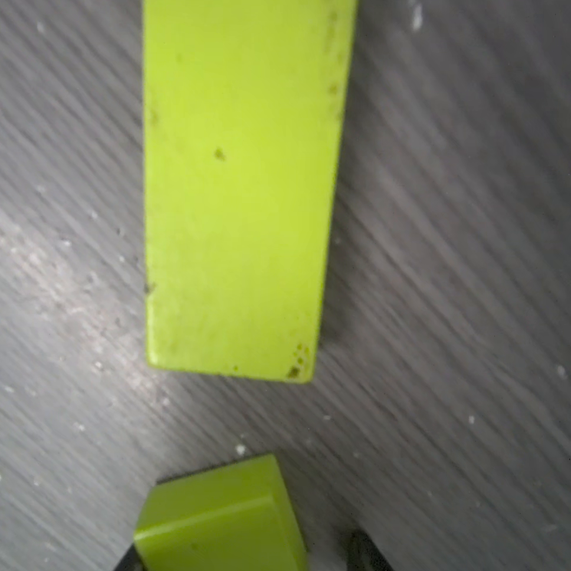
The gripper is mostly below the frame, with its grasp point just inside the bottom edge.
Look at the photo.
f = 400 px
the small lime block seen at (x=225, y=554) distance (gripper tips) - 2 centimeters
